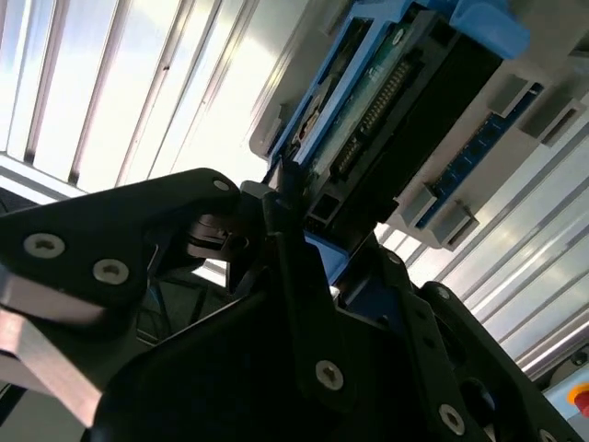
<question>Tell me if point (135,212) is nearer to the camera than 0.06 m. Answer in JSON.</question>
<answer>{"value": false}</answer>
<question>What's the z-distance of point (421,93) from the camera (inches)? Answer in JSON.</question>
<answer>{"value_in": 4.0}</answer>
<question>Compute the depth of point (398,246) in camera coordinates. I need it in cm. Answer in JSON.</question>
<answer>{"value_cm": 35.8}</answer>
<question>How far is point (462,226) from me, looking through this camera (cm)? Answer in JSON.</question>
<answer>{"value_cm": 31.2}</answer>
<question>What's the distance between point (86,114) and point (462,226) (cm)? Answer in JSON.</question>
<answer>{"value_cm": 33.3}</answer>
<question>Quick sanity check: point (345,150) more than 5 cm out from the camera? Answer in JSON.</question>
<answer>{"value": true}</answer>
